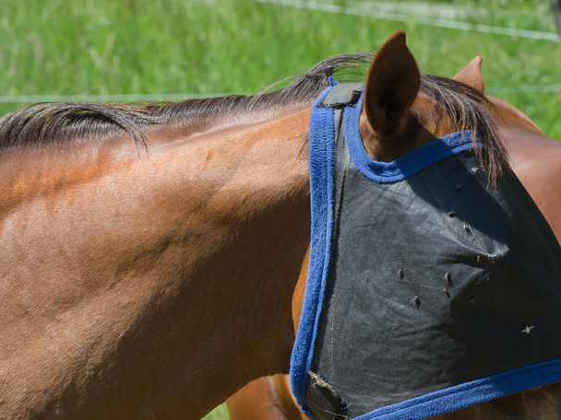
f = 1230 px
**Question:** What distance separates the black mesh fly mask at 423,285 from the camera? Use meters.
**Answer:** ~1.286 m

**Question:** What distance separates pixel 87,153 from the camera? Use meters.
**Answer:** ~1.435 m

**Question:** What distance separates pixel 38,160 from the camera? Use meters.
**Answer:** ~1.433 m

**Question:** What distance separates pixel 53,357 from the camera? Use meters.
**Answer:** ~1.369 m

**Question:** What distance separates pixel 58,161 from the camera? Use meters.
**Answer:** ~1.431 m

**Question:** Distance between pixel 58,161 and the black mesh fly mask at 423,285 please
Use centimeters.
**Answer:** ~47.2 cm

